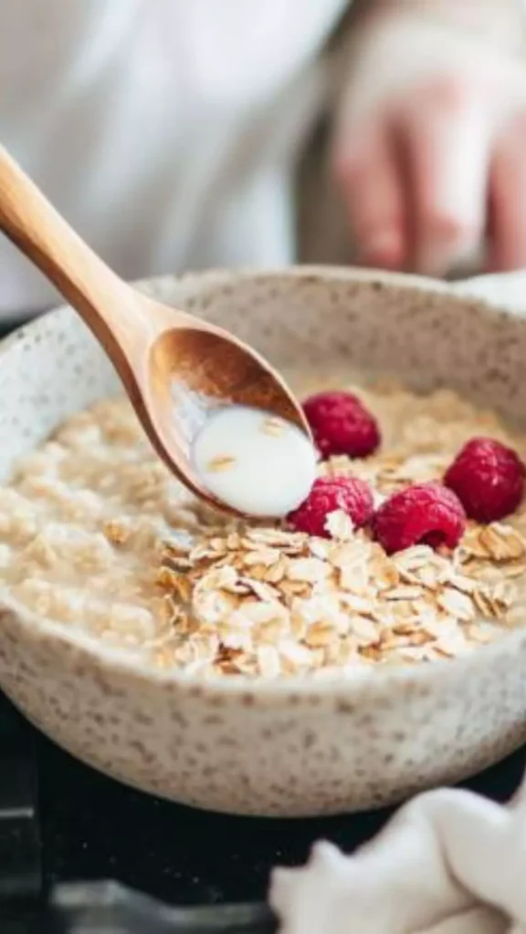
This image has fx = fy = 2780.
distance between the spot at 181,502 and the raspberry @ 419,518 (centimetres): 6.4
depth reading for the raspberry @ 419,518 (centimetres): 65.7
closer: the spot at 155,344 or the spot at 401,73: spot at 155,344
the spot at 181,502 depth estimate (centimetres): 68.6
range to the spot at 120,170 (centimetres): 84.9
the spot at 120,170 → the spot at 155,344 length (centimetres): 17.6
